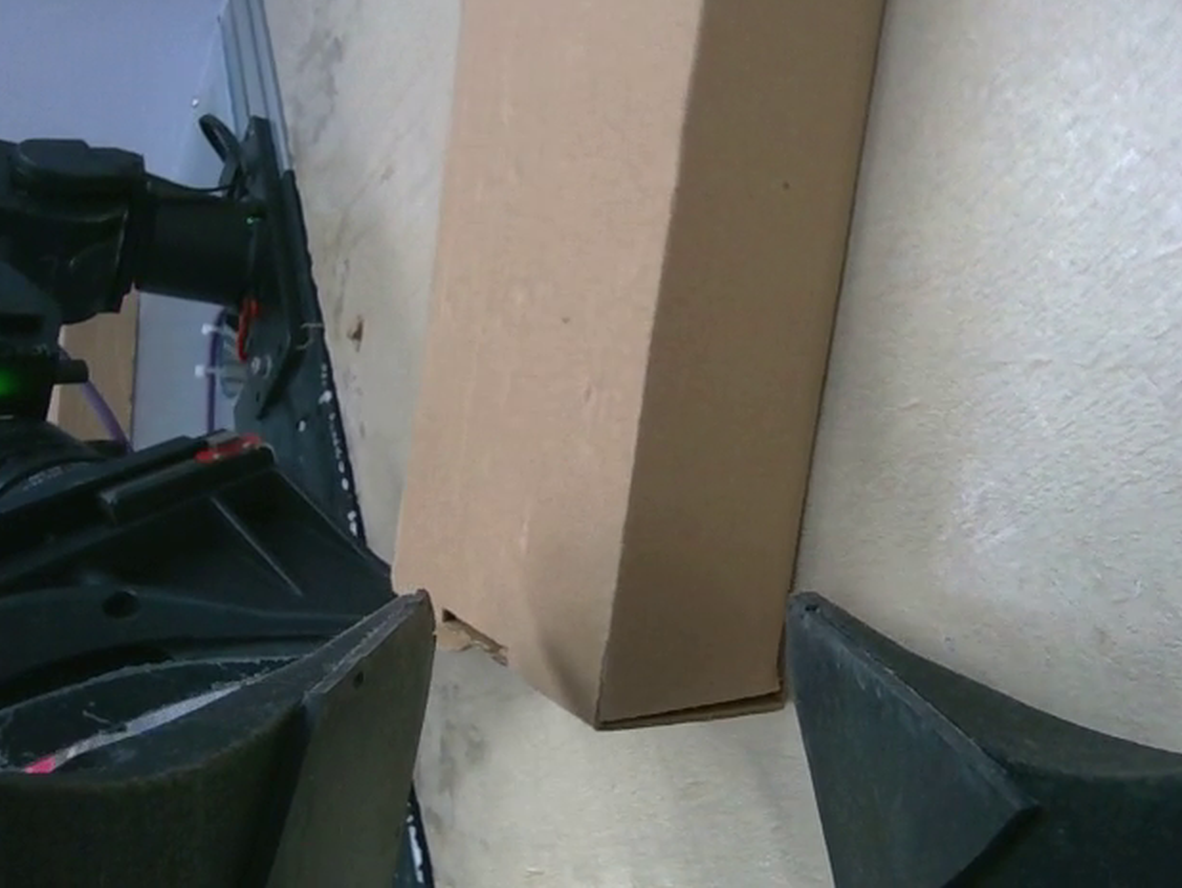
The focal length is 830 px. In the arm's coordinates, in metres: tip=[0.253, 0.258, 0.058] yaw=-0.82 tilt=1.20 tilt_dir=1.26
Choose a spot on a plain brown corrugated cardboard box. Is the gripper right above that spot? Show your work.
Plain brown corrugated cardboard box: pixel (664, 88)
Going straight down, the gripper lands at: (611, 587)
Offset right in the picture ≈ 0.019 m
Offset up in the picture ≈ 0.085 m
Picture right, in the arm's axes = (cos(yaw), sin(yaw)) = (cos(-0.82), sin(-0.82)) = (0.682, -0.731)
Picture up, in the arm's axes = (-sin(yaw), cos(yaw)) = (0.731, 0.682)
Move = offset right × picture right + offset up × picture up = 0.019 × (0.682, -0.731) + 0.085 × (0.731, 0.682) = (0.075, 0.044) m
Goal = tip + move = (0.253, 0.258) + (0.075, 0.044) = (0.328, 0.302) m
Length of the move = √(0.075² + 0.044²) = 0.087 m
Lined up (within 0.02 m)? 0.087 ≥ 0.02, so no
